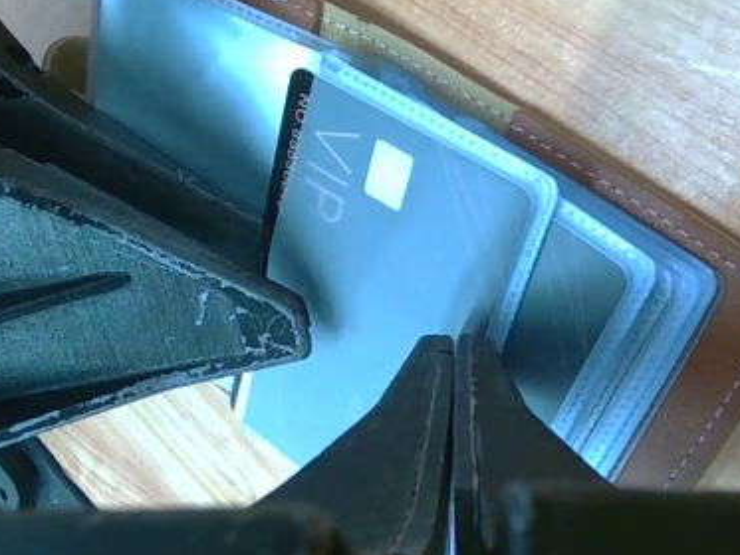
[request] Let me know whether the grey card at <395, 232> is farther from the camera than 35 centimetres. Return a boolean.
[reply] false
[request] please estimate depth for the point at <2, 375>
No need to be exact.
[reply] 17 centimetres
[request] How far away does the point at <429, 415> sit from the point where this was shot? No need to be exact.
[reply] 10 centimetres
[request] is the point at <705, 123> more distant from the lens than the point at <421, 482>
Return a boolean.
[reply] true
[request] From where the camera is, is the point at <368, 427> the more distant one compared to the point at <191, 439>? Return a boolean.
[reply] false
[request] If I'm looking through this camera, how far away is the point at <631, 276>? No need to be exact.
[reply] 13 centimetres
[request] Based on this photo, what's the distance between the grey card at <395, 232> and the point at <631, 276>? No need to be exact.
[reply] 5 centimetres
